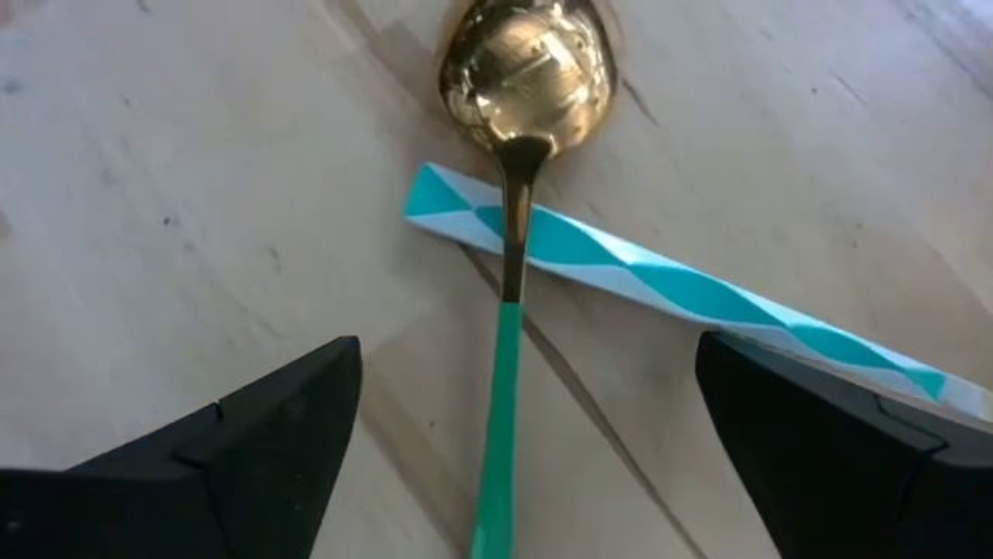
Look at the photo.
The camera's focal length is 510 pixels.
Sweeping across the picture rightward, which of the teal-and-white handle near 683,292 or the gold spoon near 528,67 gets touched last?

the teal-and-white handle

Suppose something hits the gold spoon near 528,67 on the side opposite the teal-and-white handle near 683,292. Does the gold spoon near 528,67 move left or right in the image?

right

